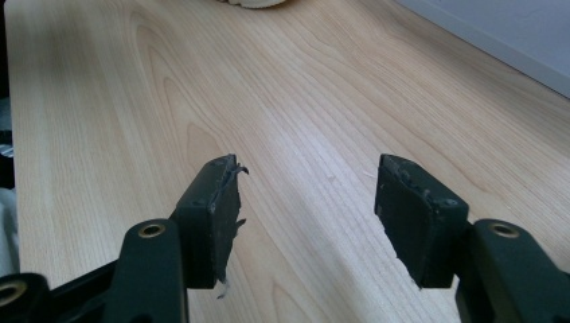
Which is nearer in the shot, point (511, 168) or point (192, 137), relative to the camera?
point (511, 168)

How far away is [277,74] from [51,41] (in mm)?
240

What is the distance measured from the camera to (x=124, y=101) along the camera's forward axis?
0.769 feet

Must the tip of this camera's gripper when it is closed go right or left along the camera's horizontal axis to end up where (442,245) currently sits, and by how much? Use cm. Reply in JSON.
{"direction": "right", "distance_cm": 3.1}

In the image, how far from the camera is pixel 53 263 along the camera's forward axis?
17.2 centimetres

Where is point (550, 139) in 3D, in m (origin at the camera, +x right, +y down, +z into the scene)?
(0.163, -0.013, 0.178)

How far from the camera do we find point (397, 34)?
0.788 ft

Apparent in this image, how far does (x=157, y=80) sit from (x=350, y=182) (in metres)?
0.178

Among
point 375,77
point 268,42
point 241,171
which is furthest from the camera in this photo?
point 268,42

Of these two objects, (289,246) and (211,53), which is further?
(211,53)

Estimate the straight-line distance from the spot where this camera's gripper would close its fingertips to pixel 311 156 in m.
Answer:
0.078

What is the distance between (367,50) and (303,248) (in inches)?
6.50

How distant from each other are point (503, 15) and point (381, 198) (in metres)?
0.224

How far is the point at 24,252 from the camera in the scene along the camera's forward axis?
17.7 cm

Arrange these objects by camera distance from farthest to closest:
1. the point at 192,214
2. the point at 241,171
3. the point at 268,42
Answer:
the point at 268,42
the point at 241,171
the point at 192,214

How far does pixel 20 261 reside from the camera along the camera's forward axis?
0.175 meters

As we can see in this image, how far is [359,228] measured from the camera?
16.3 cm

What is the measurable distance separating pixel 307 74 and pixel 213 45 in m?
0.093

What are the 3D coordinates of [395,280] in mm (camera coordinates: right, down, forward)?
(56, 60, 147)

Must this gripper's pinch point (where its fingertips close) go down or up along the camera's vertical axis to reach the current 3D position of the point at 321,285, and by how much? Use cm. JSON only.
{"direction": "down", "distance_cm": 5.8}

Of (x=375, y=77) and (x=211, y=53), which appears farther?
(x=211, y=53)

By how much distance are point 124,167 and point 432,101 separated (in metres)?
0.218

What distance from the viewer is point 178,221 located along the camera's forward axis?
0.070 m

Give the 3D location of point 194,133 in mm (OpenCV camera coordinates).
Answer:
(-65, -20, 209)

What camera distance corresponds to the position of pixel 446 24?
0.763ft

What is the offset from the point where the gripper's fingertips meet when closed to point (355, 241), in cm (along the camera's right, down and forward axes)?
(3.0, 3.7, 4.7)

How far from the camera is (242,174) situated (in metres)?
0.189
